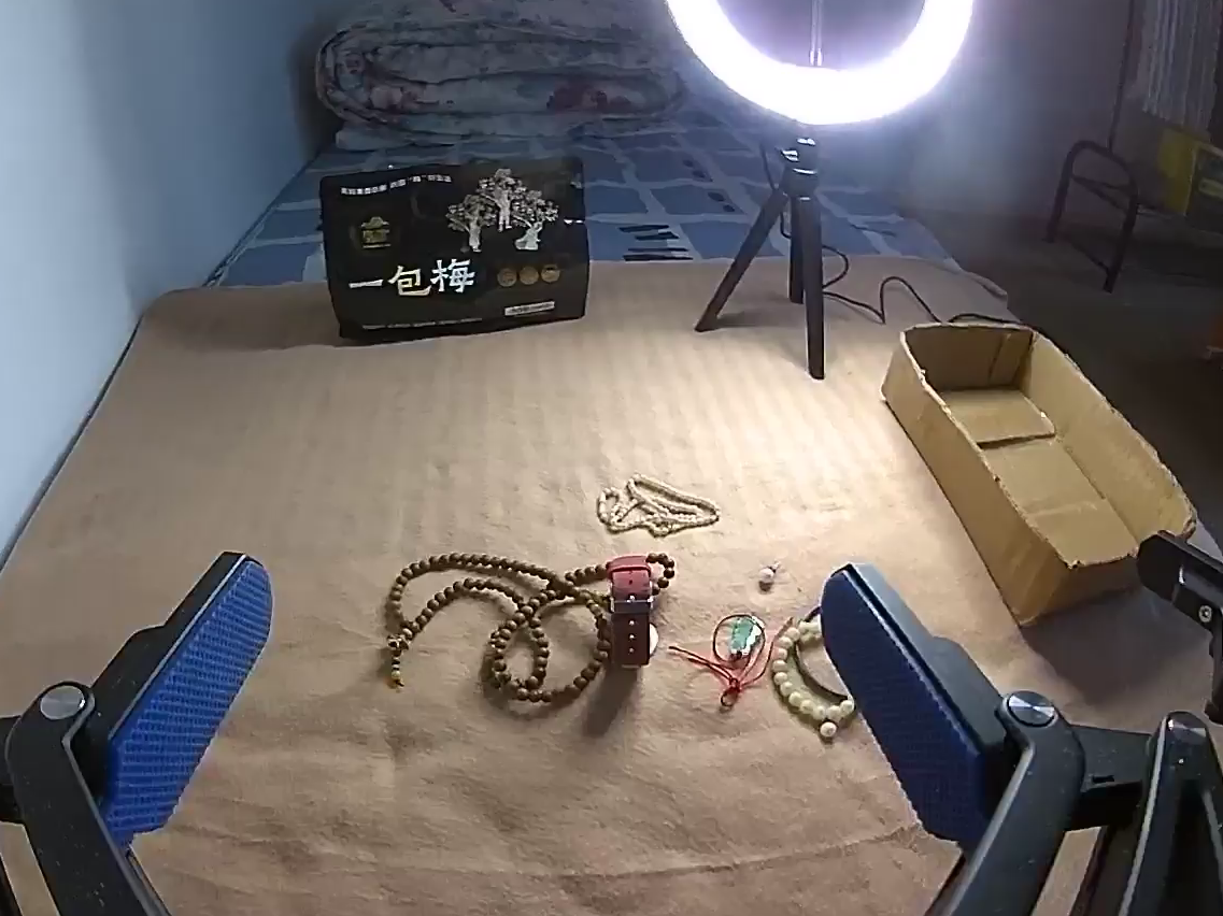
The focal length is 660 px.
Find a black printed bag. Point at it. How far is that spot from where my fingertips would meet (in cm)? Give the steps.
Where the fingertips would meet: pixel (538, 546), depth ≈ 13.1 cm
Black printed bag: pixel (457, 249), depth ≈ 57.8 cm
Ahead = object depth - fingertip depth = 57.8 - 13.1 = 44.7 cm
Right of the fingertips ≈ -7.3 cm
Down from the fingertips ≈ -14.5 cm
Total distance = √(ahead² + right² + down²) = √(44.7² + (-7.3)² + (-14.5)²) = 47.6 cm
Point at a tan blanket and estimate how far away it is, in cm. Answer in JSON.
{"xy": [430, 448], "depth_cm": 47.9}
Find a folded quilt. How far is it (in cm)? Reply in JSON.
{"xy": [495, 51], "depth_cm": 112.7}
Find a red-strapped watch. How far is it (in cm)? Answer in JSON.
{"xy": [629, 610], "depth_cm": 30.3}
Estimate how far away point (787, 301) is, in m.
0.66
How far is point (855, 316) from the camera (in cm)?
63.1
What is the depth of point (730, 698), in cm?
30.5
